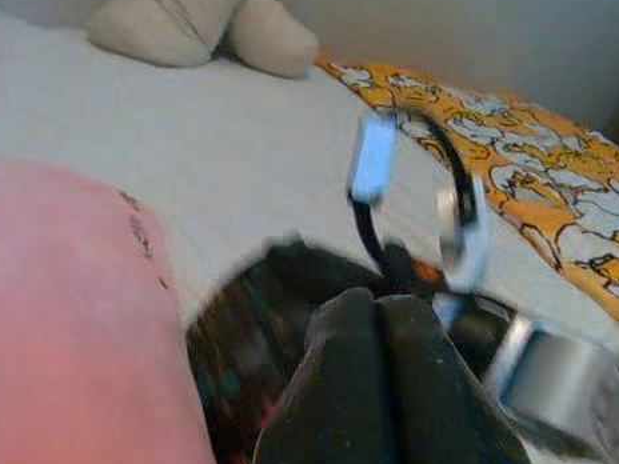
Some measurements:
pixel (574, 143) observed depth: 1.368 m.
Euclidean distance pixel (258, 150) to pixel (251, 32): 0.455 m.
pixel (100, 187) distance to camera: 0.425 m.
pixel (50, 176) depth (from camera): 0.402 m.
